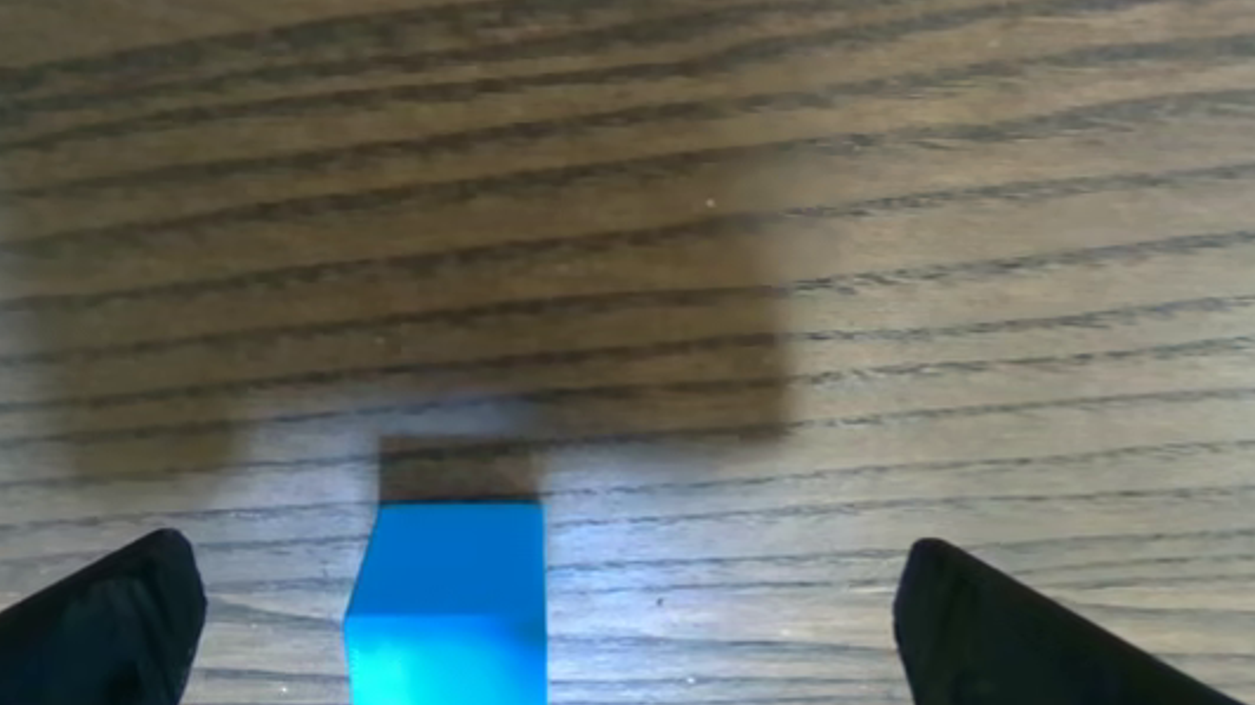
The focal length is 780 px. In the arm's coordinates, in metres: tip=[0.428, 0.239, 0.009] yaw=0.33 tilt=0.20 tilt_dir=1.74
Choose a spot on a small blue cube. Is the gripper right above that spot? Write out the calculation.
Small blue cube: at (449, 628)
Where the gripper would land: (545, 560)
Offset right in the picture: about -0.012 m
Offset up in the picture: about -0.005 m
Picture right, in the arm's axes = (cos(yaw), sin(yaw)) = (cos(0.33), sin(0.33)) = (0.946, 0.324)
Picture up, in the arm's axes = (-sin(yaw), cos(yaw)) = (-0.324, 0.946)
Move = offset right * picture right + offset up * picture up = -0.012 * (0.946, 0.324) + (-0.005) * (-0.324, 0.946) = (-0.010, -0.009) m
Goal = tip + move = (0.428, 0.239) + (-0.010, -0.009) = (0.418, 0.230) m
Length of the move = sqrt((-0.010)^2 + (-0.009)^2) = 0.013 m
Lined up (within 0.02 m)? 0.013 < 0.02, so yes
